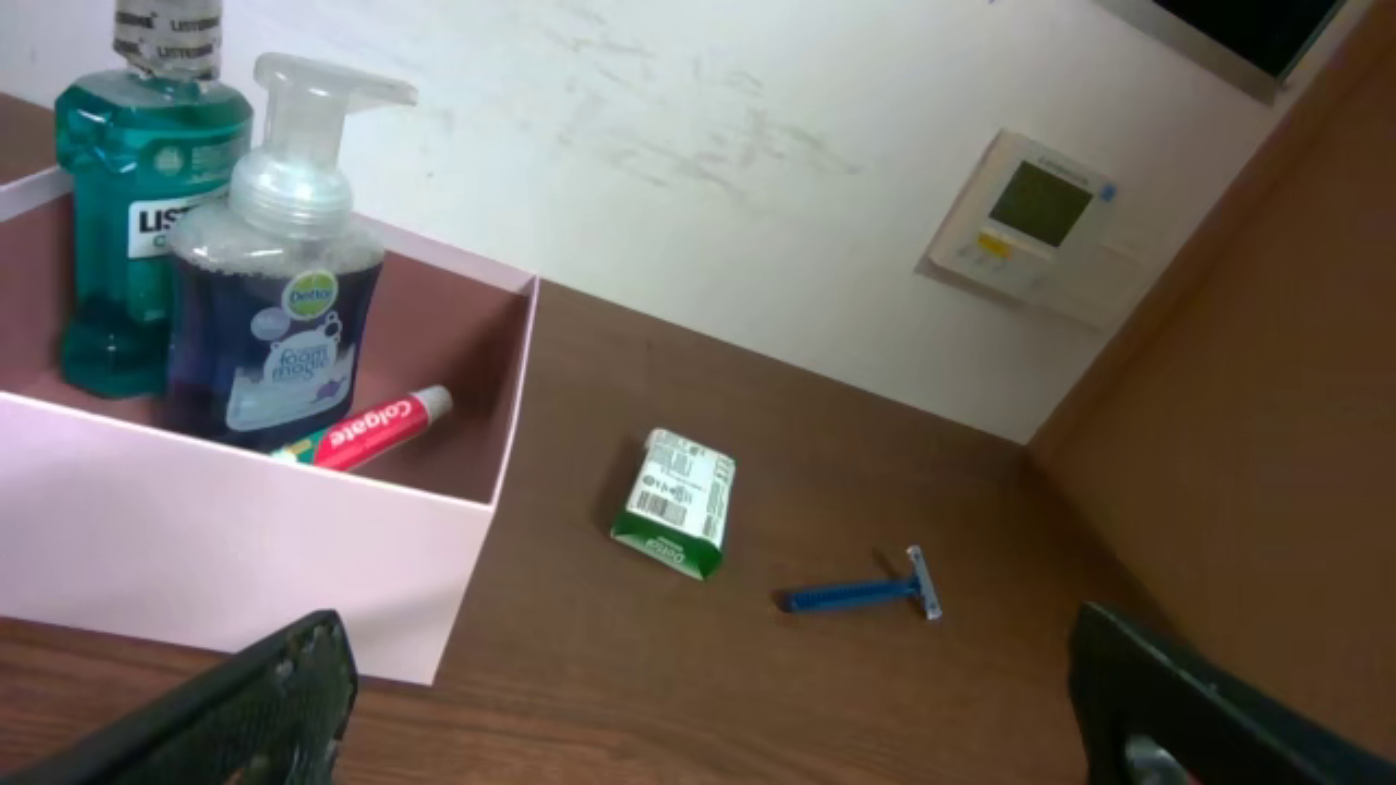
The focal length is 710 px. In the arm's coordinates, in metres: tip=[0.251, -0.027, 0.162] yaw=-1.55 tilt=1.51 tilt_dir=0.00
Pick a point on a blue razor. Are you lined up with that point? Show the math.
Blue razor: pixel (845, 596)
Where the gripper would land if lowered straight down: below the image
Gap right in the image ≈ 0.163 m
Gap up in the image ≈ 0.231 m
Image right, in the arm's axes = (cos(yaw), sin(yaw)) = (cos(-1.55), sin(-1.55)) = (0.021, -1.000)
Image up, in the arm's axes = (-sin(yaw), cos(yaw)) = (1.000, 0.021)
Move = gap right * image right + gap up * image up = 0.163 * (0.021, -1.000) + 0.231 * (1.000, 0.021) = (0.234, -0.158) m
Goal = tip + move = (0.251, -0.027) + (0.234, -0.158) = (0.485, -0.185) m
Distance to move = sqrt(0.234^2 + (-0.158)^2) = 0.282 m
Lined up (within 0.02 m)? 0.282 >= 0.02, so no
